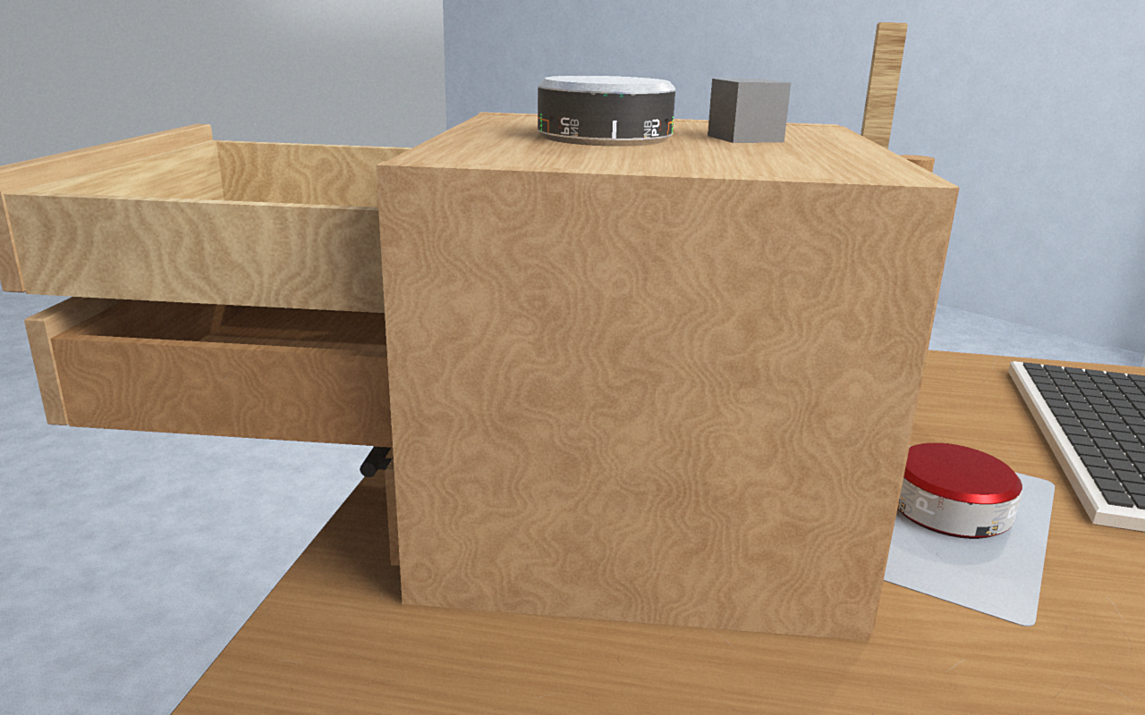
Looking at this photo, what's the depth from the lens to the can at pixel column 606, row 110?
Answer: 486 millimetres
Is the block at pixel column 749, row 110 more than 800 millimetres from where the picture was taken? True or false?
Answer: false
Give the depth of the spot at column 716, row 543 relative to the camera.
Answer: 470 millimetres
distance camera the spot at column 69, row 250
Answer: 462 millimetres
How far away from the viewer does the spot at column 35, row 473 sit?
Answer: 2134 millimetres
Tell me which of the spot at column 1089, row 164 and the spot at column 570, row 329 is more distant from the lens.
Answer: the spot at column 1089, row 164
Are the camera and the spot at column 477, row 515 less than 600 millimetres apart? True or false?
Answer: true
